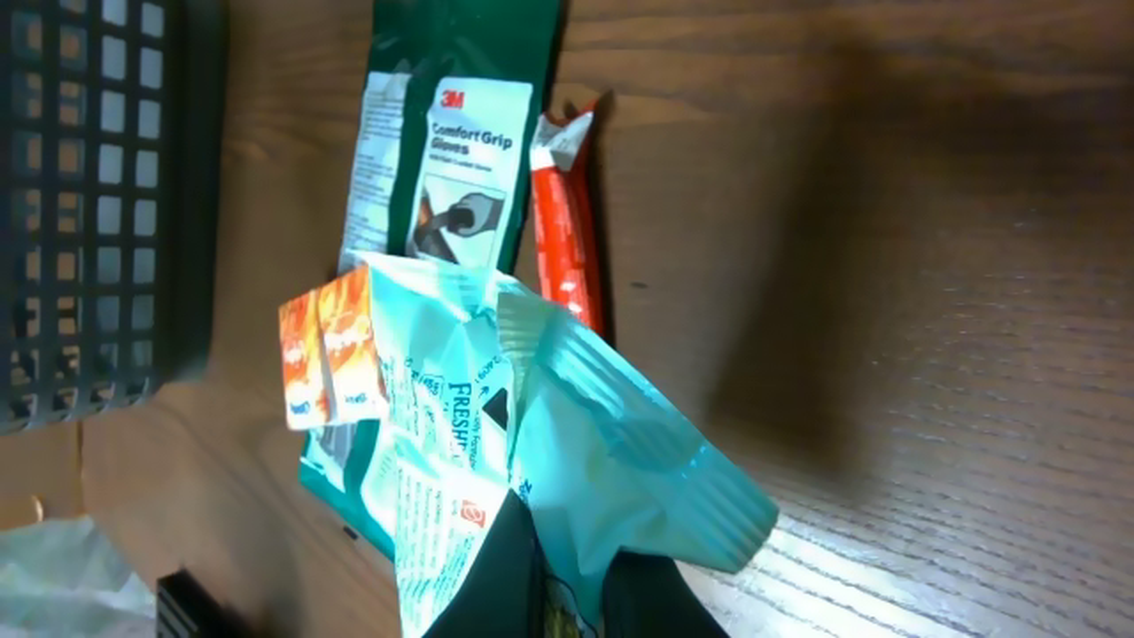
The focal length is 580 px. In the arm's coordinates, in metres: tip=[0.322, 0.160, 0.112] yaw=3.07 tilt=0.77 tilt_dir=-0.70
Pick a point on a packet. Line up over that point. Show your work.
Packet: pixel (551, 426)
Where the gripper would land: (793, 420)
Offset right in the image: about 0.005 m (measured parallel to the ground, though from here the point appears left of the landing spot)
Offset up in the image: about 0.019 m
Image right, in the arm's axes = (cos(yaw), sin(yaw)) = (cos(3.07), sin(3.07)) = (-0.997, 0.072)
Image up, in the arm's axes = (-sin(yaw), cos(yaw)) = (-0.072, -0.997)
Move = offset right * image right + offset up * image up = 0.005 * (-0.997, 0.072) + 0.019 * (-0.072, -0.997) = (-0.006, -0.019) m
Target = tip + move = (0.322, 0.160) + (-0.006, -0.019) = (0.316, 0.141) m
Distance to move = sqrt((-0.006)^2 + (-0.019)^2) = 0.01992 m
Lined up already (within 0.02 m)? 0.01992 < 0.02, so yes
